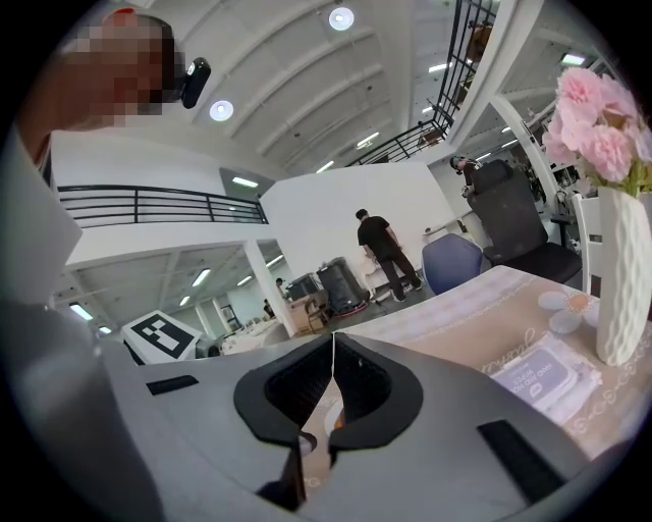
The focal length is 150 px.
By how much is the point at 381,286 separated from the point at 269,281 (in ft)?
7.632

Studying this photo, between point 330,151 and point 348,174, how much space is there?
14.079 ft

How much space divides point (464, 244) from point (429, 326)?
33.61 inches

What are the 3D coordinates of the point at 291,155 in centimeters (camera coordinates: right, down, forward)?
(-158.7, -413.6, 538.2)

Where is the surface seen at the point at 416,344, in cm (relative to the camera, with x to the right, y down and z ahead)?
(19.4, 19.6, 30.0)

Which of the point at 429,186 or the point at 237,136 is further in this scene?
the point at 237,136

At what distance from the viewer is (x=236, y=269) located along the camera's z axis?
15.150 ft

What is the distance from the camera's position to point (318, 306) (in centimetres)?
269.5

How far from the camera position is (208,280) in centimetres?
421.6

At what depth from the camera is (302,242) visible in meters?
3.440

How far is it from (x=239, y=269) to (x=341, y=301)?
3.926m

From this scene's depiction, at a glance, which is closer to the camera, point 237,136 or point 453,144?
point 453,144

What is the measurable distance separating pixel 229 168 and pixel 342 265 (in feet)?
13.211

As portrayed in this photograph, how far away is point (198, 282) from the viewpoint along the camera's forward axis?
3359 mm

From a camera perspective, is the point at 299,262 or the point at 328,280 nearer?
the point at 328,280

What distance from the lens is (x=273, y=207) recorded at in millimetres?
3615

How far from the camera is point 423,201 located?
8.390 feet

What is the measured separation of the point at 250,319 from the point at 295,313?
190.65 inches

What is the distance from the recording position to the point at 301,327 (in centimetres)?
263.3

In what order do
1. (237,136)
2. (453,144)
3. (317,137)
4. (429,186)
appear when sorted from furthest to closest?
(317,137), (237,136), (453,144), (429,186)

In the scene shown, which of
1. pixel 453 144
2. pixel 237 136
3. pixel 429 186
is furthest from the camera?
pixel 237 136

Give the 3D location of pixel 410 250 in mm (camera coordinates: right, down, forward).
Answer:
(1482, -160, 2719)

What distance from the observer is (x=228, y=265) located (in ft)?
13.126
